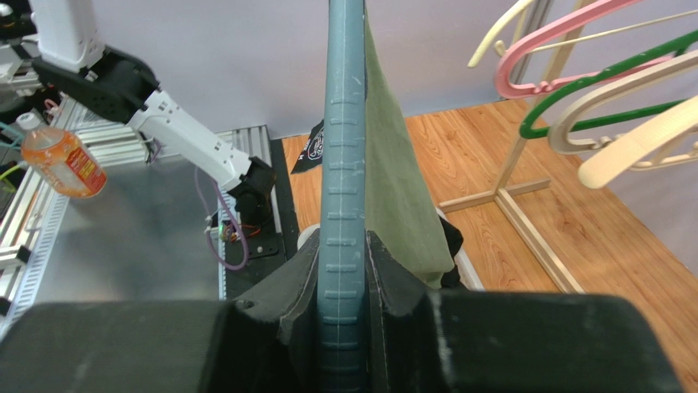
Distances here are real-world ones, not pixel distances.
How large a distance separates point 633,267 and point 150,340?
0.86 m

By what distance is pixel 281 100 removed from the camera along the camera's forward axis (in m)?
0.92

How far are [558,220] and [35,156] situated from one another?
1073 mm

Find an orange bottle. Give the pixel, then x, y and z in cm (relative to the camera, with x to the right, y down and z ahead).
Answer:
(61, 160), at (-57.3, -7.1, 70.5)

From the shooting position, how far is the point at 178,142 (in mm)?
574

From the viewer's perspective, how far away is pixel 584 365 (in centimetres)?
3.0

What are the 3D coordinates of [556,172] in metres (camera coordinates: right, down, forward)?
(0.502, -0.053, 0.827)

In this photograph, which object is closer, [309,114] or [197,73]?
[197,73]

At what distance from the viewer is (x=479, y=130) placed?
0.93 meters

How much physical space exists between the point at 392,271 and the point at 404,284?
0.01 metres

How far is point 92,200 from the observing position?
0.80 m

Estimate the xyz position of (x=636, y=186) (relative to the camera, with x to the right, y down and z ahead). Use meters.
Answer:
(0.612, -0.017, 0.729)

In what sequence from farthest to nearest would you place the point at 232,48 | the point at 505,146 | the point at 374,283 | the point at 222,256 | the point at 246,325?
the point at 505,146 → the point at 232,48 → the point at 222,256 → the point at 374,283 → the point at 246,325

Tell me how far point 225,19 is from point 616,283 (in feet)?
3.08

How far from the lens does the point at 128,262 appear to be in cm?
69.4

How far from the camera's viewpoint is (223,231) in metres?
0.73

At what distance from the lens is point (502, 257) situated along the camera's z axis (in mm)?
689
